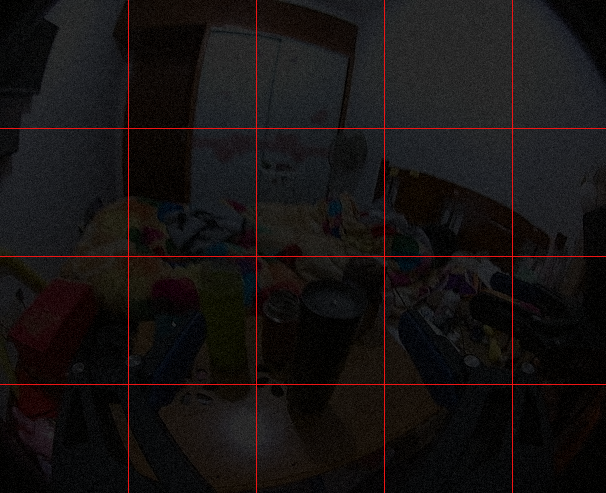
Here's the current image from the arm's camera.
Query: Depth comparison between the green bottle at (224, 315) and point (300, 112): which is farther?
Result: point (300, 112)
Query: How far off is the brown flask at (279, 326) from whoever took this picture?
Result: 31.9 cm
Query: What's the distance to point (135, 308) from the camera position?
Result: 48.0 cm
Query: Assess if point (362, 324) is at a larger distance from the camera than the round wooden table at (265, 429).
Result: yes
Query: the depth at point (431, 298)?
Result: 86.8 cm
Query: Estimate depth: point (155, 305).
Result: 50.7 cm
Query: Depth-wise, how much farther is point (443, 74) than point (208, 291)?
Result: 79.5 cm
